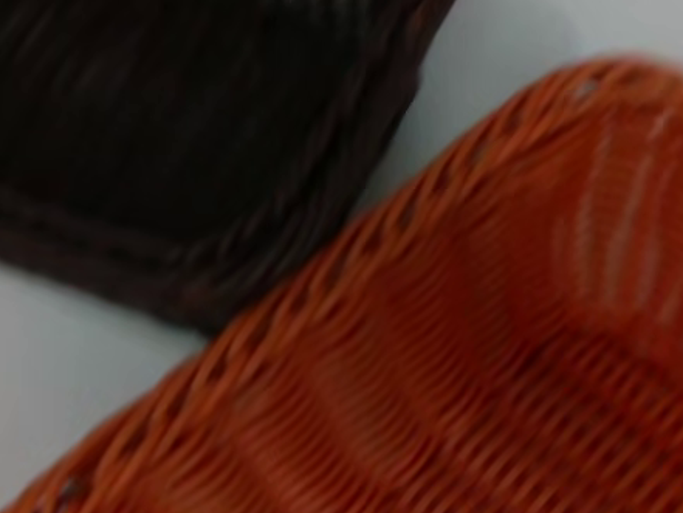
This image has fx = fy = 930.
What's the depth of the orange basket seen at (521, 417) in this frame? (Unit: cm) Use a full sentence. Seen from the camera, the orange basket seen at (521, 417) lies at a depth of 33 cm.
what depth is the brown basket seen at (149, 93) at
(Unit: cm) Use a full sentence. The estimated depth of the brown basket seen at (149, 93) from the camera is 42 cm.
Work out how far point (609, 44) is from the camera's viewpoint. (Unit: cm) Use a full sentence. The depth of point (609, 44) is 42 cm.
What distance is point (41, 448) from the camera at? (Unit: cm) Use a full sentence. The z-distance from the camera to point (41, 448) is 34 cm.
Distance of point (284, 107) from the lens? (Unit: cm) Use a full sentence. Point (284, 107) has a depth from the camera of 41 cm.
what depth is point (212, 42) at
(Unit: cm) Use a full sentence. Seen from the camera, point (212, 42) lies at a depth of 43 cm.
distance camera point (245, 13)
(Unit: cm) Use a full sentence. Looking through the camera, point (245, 13) is about 44 cm away.
